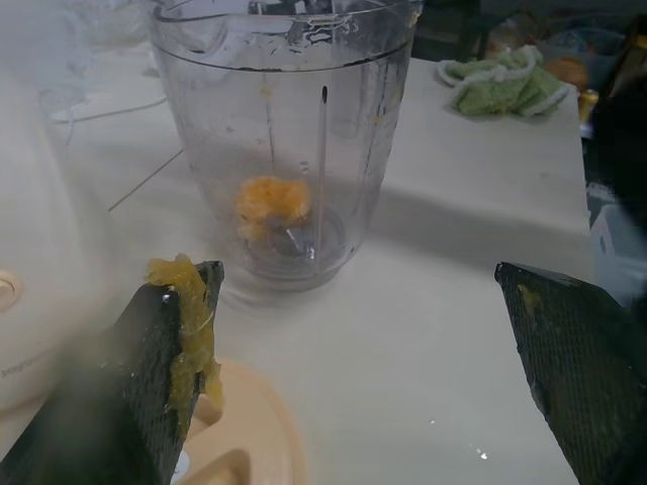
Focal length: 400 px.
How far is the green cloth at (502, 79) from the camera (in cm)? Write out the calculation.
True span ≈ 6.4 cm
Opposite edges: (498, 56), (509, 112)
Span in the image = √((509 − 498)² + (112 − 56)²) = 57 px
Depth = focal length × true span ÷ span in the image = 400 × 6.4 ÷ 57 = 44.9 cm
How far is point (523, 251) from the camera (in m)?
0.310
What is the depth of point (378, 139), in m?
0.205
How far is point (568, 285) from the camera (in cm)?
7.6
